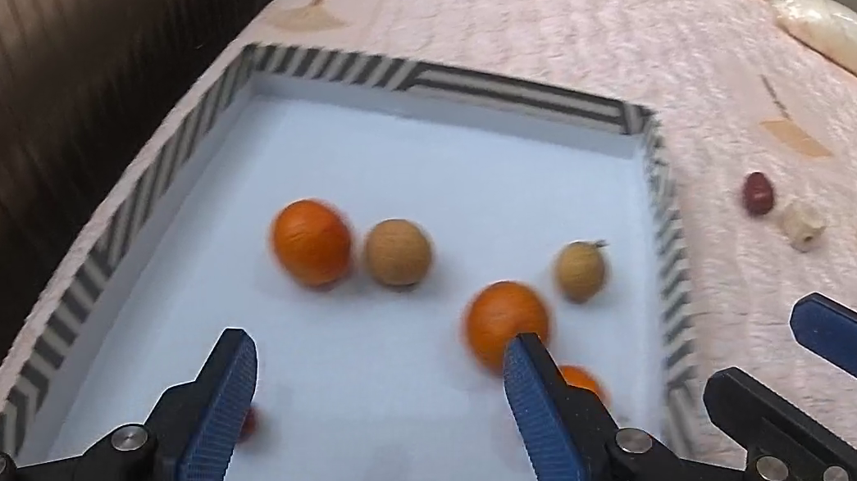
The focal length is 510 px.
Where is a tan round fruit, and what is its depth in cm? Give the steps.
Pixel: (400, 253)
Endpoints: (364, 253), (432, 253)
Span in the image = 432 - 364 = 68 px
Actual span ≈ 2.6 cm
Depth = focal length · actual span / span in the image = 510 · 2.6 / 68 = 19.5 cm
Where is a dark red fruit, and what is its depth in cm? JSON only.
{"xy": [760, 198], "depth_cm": 22.0}
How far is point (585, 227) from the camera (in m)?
0.222
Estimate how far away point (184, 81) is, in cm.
51.2
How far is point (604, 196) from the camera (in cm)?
23.4
